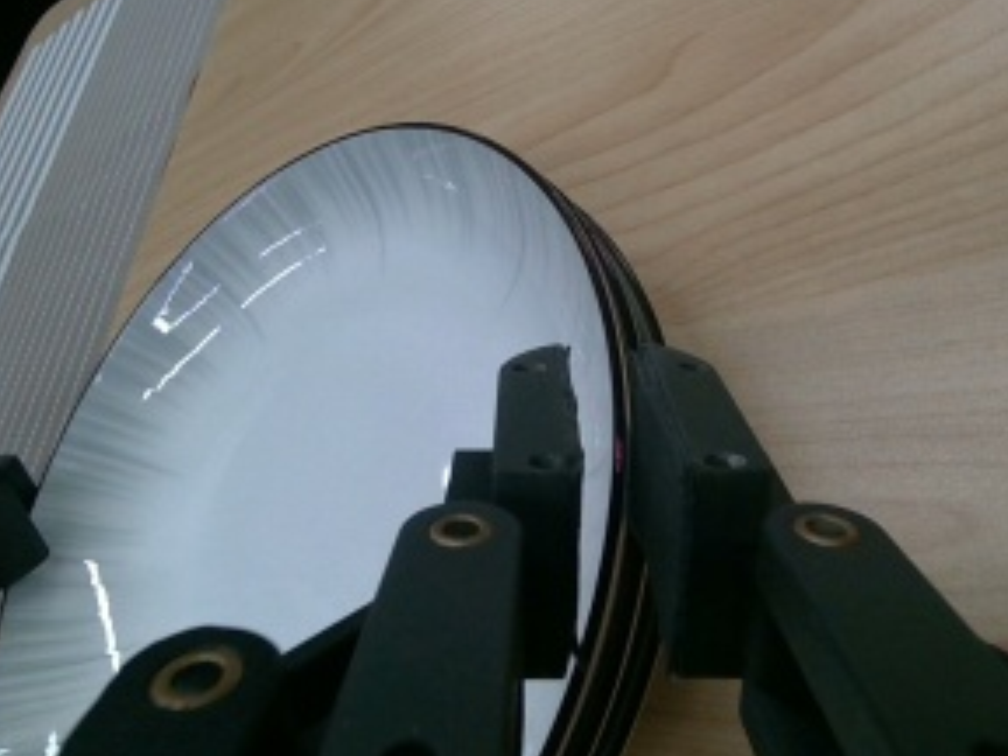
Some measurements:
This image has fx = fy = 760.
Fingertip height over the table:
5.1 centimetres
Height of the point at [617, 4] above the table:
0.0 centimetres
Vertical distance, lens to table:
14.3 centimetres
